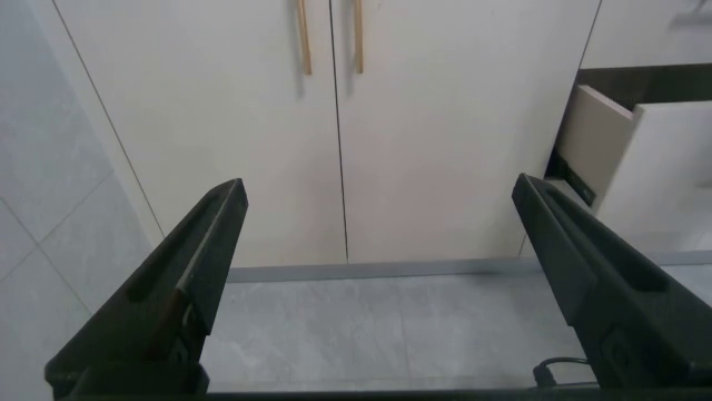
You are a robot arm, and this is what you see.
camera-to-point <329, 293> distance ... 90 centimetres.
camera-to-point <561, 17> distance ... 54 centimetres.
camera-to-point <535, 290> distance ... 91 centimetres.
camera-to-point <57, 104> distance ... 55 centimetres.
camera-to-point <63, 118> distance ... 56 centimetres.
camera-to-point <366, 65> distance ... 57 centimetres.
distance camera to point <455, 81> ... 59 centimetres.
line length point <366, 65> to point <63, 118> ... 48 centimetres.
